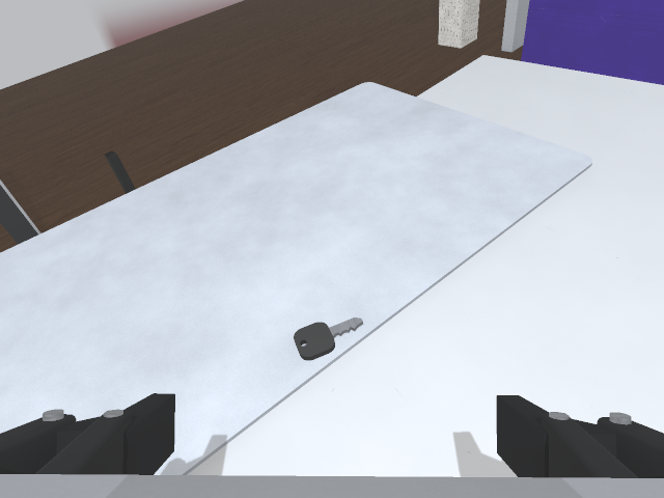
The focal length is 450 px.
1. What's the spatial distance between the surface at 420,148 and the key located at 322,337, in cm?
Estimated: 20.6 cm.
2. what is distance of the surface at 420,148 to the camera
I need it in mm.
Depth: 377 mm.
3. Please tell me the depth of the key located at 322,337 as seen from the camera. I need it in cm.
Roughly 24.2 cm from the viewpoint.
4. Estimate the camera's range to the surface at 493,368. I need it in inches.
8.7 in or so.
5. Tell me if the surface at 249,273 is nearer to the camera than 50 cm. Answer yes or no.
yes
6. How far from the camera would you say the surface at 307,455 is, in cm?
It's about 20.2 cm away.
